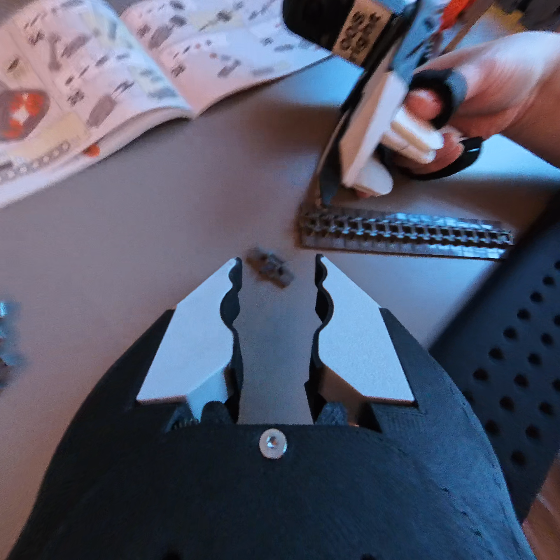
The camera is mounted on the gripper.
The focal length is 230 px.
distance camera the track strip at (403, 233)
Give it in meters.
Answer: That's 0.201 m.
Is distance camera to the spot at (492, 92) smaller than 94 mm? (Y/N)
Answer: N.
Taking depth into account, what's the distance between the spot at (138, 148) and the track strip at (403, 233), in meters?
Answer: Somewhere around 0.229 m.
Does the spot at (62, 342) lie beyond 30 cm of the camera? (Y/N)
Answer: N.
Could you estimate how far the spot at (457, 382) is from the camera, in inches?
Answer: About 6.2 in from the camera.
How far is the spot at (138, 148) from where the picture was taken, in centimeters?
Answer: Estimated at 18.9 cm.
